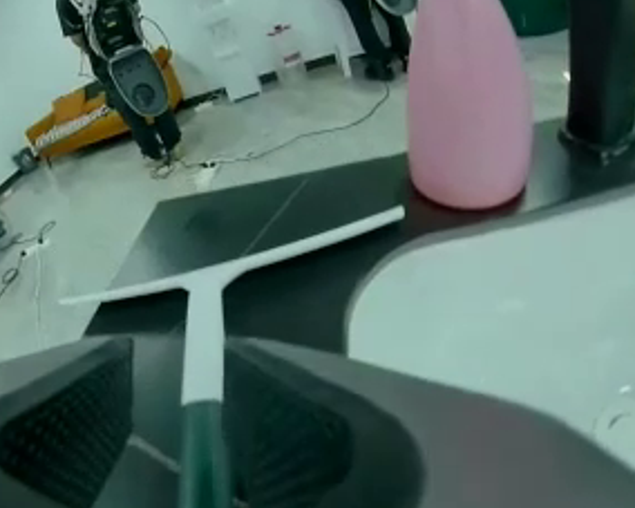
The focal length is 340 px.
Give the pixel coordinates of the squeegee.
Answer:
[226, 274]

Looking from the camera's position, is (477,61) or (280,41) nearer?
(477,61)

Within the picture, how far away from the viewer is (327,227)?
23.1 centimetres

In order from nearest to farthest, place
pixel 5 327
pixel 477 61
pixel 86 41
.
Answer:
pixel 477 61 < pixel 5 327 < pixel 86 41

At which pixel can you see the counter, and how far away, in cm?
(323, 191), 25.7 cm

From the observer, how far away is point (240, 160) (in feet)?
6.04

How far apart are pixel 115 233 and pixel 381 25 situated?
6.857ft

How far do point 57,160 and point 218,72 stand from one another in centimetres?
206.9

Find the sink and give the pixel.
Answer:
(627, 303)

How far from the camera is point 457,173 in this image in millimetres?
211

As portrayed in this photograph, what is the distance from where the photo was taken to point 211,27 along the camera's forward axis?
2.12 m

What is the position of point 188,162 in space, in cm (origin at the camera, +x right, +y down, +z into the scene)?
(-79.4, -57.3, 197.9)

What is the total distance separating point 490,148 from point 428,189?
4.5 cm

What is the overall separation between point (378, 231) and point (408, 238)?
18 mm

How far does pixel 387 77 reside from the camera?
2125 mm

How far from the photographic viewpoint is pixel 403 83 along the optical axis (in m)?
2.06

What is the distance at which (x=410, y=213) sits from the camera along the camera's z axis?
0.736 ft

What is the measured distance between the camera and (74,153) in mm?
2718

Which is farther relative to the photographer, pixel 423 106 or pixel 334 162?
pixel 334 162

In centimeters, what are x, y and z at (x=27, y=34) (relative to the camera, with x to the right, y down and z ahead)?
(-274.1, -213.8, 198.9)
